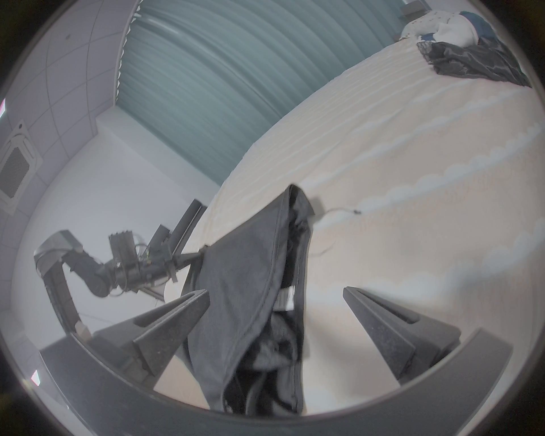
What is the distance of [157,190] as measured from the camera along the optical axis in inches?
78.59

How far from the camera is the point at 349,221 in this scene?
129 mm

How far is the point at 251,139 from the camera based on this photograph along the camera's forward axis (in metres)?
1.67

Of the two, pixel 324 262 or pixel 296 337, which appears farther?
pixel 324 262

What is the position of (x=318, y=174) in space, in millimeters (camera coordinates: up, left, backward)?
(65, -69, -208)

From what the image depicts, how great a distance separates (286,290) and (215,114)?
1.99 meters

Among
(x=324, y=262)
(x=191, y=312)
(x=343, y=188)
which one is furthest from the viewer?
(x=343, y=188)

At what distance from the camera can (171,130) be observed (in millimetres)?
1727

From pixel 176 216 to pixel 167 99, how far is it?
172.4cm

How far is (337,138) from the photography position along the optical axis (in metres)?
0.23

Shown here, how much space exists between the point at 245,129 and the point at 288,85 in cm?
70.1

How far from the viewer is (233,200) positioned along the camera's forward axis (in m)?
0.51

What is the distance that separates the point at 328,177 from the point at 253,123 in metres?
1.68

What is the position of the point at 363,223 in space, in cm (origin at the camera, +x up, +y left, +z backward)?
(-0.5, -8.0, -11.6)

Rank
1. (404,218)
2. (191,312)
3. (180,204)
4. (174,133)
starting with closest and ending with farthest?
(191,312) → (404,218) → (174,133) → (180,204)

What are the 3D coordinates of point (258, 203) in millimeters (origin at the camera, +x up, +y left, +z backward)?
(32, 29, -314)

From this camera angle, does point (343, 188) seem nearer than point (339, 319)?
No

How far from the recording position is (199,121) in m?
1.56

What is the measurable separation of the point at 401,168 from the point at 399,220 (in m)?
0.06

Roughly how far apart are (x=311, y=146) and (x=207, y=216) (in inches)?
24.92

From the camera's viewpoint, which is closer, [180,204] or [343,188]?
[343,188]

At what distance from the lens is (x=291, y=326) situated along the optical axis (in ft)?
0.34

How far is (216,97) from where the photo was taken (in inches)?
50.78
